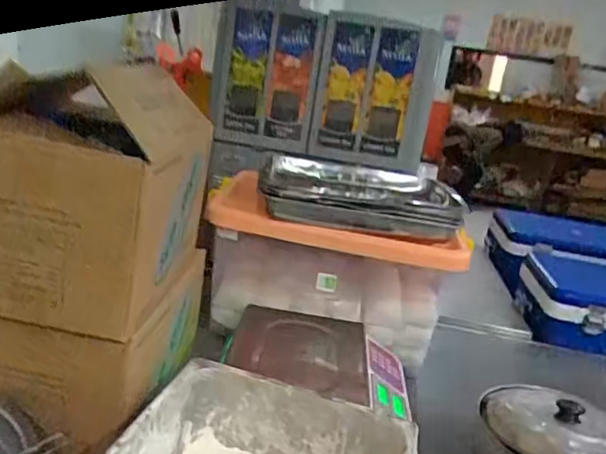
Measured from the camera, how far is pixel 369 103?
52.13 inches

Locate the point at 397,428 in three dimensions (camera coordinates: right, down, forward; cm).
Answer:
(12.3, 26.4, 77.7)

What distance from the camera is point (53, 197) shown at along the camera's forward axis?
63.2 cm

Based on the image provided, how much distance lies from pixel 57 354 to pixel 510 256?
1.39 m

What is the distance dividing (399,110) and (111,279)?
0.95 m

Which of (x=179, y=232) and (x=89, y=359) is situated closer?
(x=89, y=359)

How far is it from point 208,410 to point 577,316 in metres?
1.06

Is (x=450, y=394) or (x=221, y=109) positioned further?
(x=221, y=109)

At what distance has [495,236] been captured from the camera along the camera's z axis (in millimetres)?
1788

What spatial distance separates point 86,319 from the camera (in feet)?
2.27

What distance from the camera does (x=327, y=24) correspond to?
120.9 centimetres

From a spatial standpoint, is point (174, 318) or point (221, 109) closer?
point (174, 318)

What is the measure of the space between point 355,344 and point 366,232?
0.674ft

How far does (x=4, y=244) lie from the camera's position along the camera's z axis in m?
0.66

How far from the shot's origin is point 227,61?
1.48 metres

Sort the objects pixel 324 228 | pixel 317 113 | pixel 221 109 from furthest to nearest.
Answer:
1. pixel 221 109
2. pixel 317 113
3. pixel 324 228

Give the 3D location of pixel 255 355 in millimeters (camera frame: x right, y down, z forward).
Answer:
(-91, 247, 1125)

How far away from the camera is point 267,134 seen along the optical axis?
4.477ft

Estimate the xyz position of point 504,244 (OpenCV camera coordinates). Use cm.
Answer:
(60.2, 5.2, 179.8)

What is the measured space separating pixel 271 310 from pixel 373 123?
557 mm

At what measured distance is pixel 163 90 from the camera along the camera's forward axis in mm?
870

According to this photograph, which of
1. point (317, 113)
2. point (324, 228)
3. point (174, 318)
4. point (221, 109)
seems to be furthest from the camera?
point (221, 109)

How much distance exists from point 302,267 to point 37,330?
0.64 m
